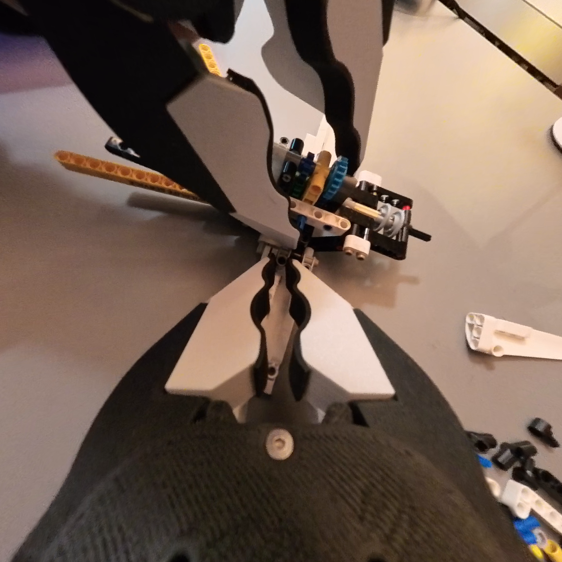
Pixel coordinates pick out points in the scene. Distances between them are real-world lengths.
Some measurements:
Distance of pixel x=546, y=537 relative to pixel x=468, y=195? Around 22.0 cm.
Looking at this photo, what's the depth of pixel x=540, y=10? Around 29.9 cm.
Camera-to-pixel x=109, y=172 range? It's about 14.4 cm away.
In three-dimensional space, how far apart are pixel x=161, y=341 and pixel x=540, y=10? 56.4 cm or so.
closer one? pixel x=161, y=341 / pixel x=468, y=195 Pixel x=161, y=341 is closer to the camera.
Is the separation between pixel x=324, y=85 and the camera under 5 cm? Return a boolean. False
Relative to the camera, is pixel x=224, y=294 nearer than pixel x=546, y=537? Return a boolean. True
